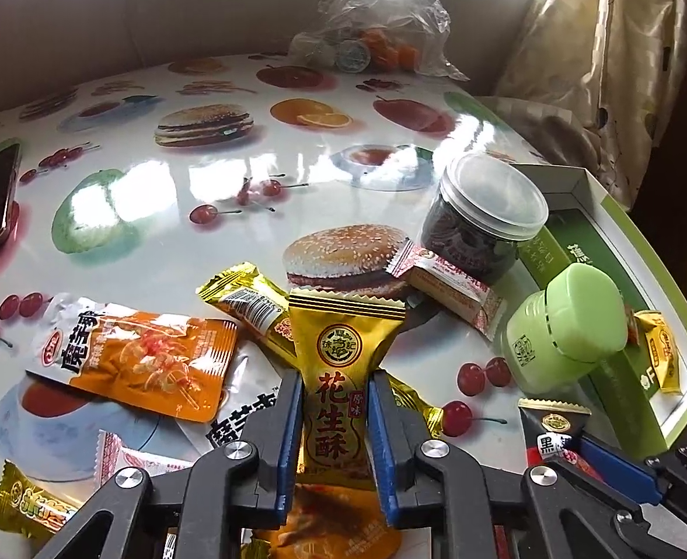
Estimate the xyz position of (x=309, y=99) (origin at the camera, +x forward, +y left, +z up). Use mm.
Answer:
(356, 35, 197)

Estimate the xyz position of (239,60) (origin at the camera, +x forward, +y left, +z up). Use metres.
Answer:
(0.416, 0.140, 0.305)

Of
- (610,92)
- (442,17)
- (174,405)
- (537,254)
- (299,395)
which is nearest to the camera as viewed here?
(299,395)

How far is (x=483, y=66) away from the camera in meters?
0.626

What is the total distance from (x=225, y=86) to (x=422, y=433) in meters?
0.405

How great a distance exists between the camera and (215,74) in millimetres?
378

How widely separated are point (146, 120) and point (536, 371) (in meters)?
0.383

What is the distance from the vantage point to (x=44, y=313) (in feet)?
0.517

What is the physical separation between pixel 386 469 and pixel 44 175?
1.131 ft

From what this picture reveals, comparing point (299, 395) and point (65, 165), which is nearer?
point (299, 395)

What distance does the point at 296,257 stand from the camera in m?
0.214

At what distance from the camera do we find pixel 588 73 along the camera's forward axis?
0.509m

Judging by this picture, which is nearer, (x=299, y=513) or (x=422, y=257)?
(x=299, y=513)

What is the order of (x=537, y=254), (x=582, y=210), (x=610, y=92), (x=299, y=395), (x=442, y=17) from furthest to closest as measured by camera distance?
(x=610, y=92) → (x=442, y=17) → (x=582, y=210) → (x=537, y=254) → (x=299, y=395)

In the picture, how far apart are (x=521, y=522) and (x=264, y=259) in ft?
0.607

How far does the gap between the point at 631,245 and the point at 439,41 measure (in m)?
0.338

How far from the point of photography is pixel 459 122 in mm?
381

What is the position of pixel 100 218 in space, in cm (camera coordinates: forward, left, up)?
(20.7, 17.0, 4.4)

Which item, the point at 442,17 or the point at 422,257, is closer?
the point at 422,257

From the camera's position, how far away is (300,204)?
0.799ft

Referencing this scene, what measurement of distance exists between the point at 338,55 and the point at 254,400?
0.443 meters

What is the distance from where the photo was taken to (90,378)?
0.459 feet

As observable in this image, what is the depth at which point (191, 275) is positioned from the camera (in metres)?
0.193
